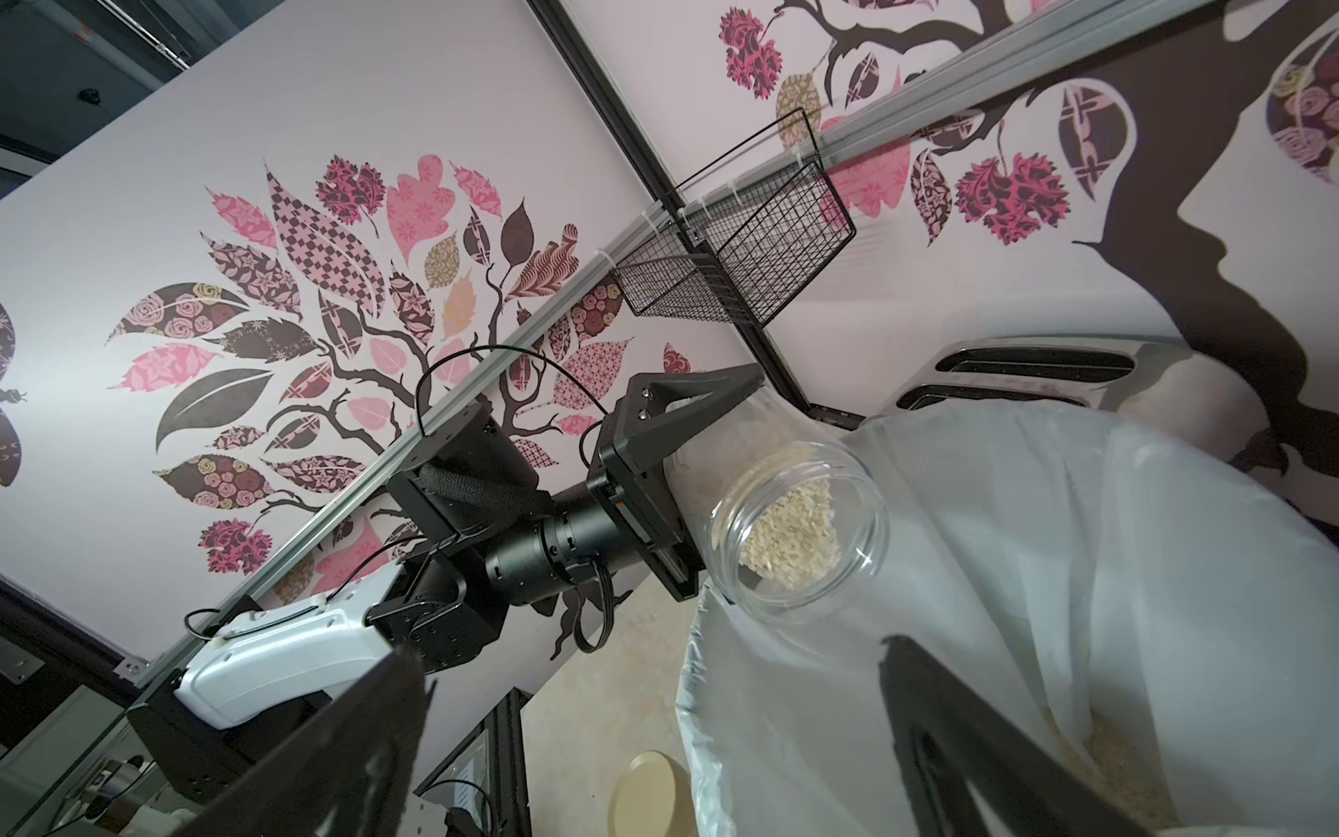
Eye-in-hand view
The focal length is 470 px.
The physical width of the jar comes out to 8 centimetres.
Checking the beige lid against the rice at 792,553, the one with less depth is the rice.
The camera's distance to the jar comes out to 20 centimetres.
